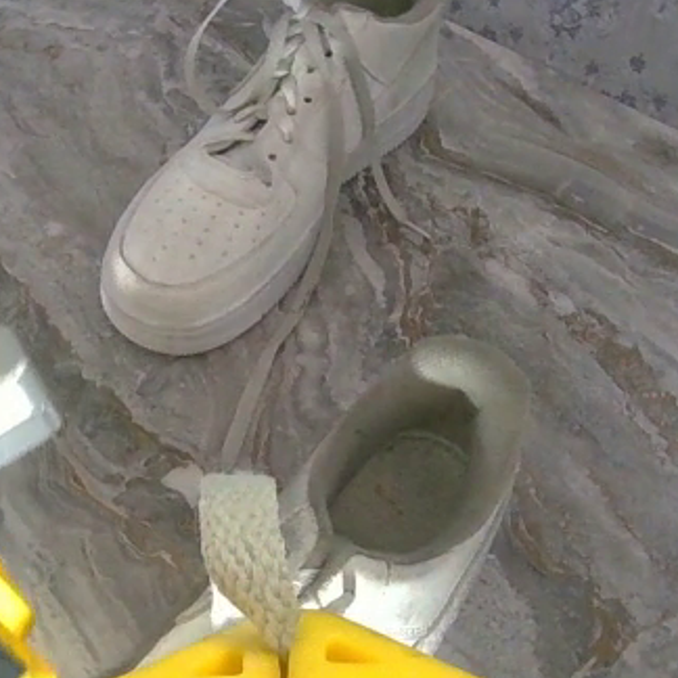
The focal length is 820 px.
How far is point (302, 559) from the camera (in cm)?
25.9
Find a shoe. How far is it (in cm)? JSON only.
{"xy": [392, 507], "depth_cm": 35.4}
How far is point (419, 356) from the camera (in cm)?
30.6
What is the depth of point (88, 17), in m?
0.59
